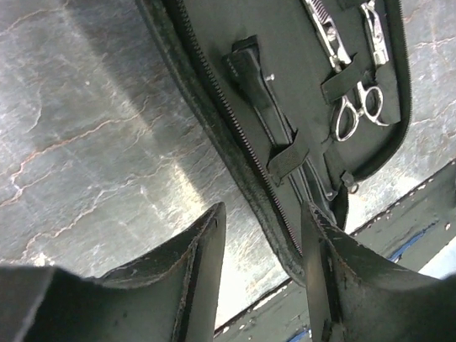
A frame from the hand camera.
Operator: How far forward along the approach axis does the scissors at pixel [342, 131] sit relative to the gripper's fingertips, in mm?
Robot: Something like 100 mm.
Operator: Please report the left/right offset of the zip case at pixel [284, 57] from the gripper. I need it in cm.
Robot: 1.3 cm to the right, roughly.
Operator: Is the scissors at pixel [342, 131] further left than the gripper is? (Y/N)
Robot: N.
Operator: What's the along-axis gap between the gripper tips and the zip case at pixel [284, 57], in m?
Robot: Still 0.103 m.
